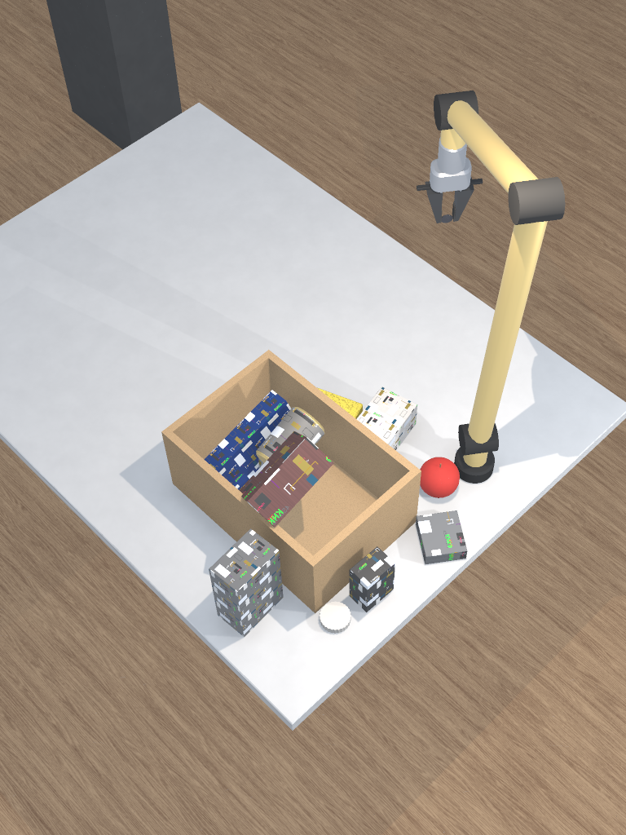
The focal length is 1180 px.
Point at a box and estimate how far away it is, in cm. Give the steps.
Location: (441, 537)
Edge pixels: (437, 512), (444, 561)
Apparent span = sqrt((444 - 437)^2 + (561 - 512)^2) = 49 px
Physical span ≈ 9.1 cm
Distance = focal length * physical span / apparent span = 1180 * 9.1 / 49 = 219.1 cm
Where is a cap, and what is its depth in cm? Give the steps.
Location: (335, 617)
Edge pixels: (319, 617), (350, 617)
Apparent span = 350 - 319 = 31 px
Physical span ≈ 5.3 cm
Distance = focal length * physical span / apparent span = 1180 * 5.3 / 31 = 201.7 cm
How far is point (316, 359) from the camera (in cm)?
237.6
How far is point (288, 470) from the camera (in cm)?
194.4
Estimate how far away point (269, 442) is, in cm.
205.9
